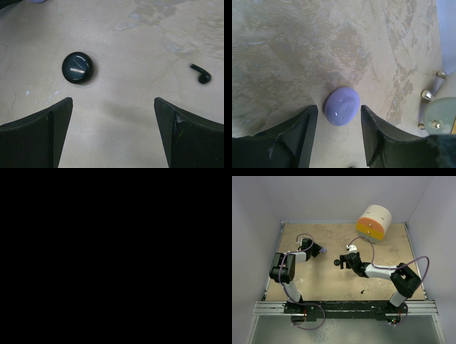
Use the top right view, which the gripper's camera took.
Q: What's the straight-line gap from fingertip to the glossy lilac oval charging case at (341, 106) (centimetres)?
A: about 0.6cm
